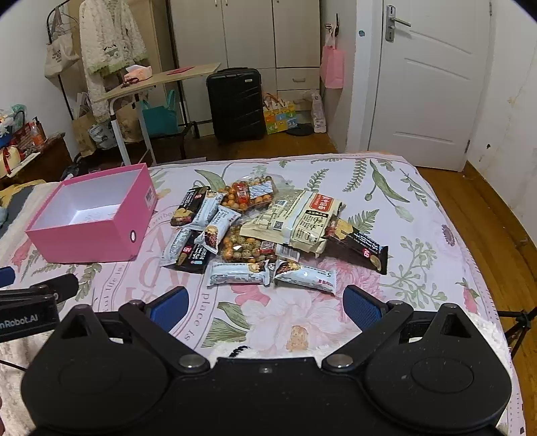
I need the pink box at (84,224) at the white snack bar at (293,273). Do I move it left or right in the picture?
Answer:
Right.
Is the gripper opening of 13 mm too narrow to fit around the white snack bar at (293,273)? Write 1 for yes and 0 for no.
Answer:
1
